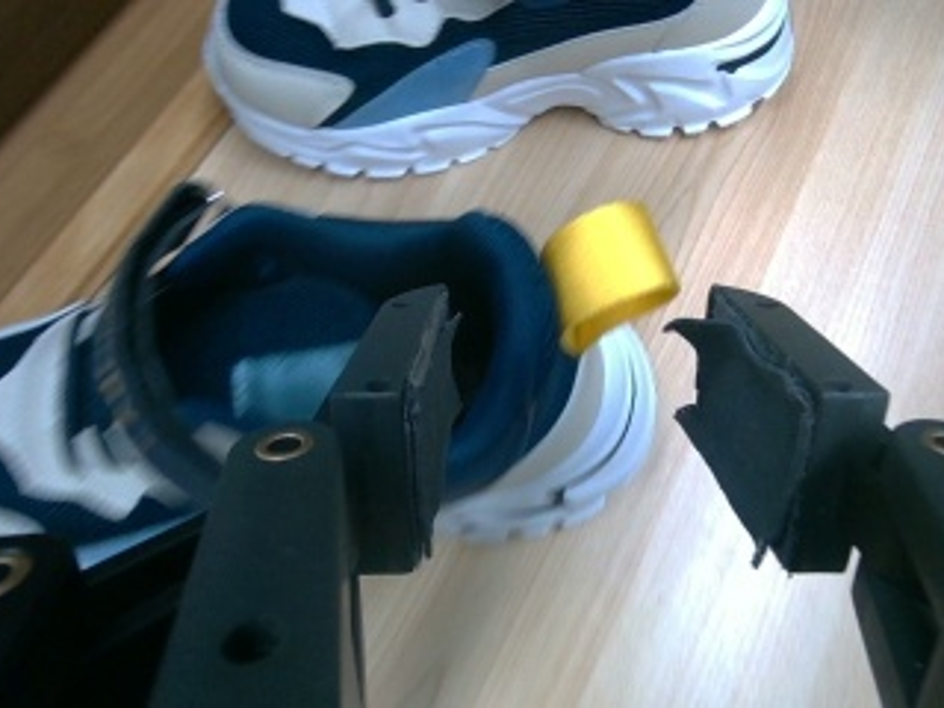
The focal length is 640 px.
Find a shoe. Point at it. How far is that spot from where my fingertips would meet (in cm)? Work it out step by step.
Where the fingertips would meet: pixel (562, 326), depth ≈ 10.8 cm
Shoe: pixel (376, 87), depth ≈ 21.8 cm
Ahead = object depth - fingertip depth = 21.8 - 10.8 = 11.0 cm
Right of the fingertips ≈ -5.9 cm
Down from the fingertips ≈ -8.7 cm
Straight-line distance = sqrt(ahead^2 + right^2 + down^2) = sqrt(11.0^2 + (-5.9)^2 + (-8.7)^2) = 15.2 cm
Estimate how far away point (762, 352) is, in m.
0.092
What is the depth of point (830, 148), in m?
0.256
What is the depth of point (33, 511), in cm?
19.2
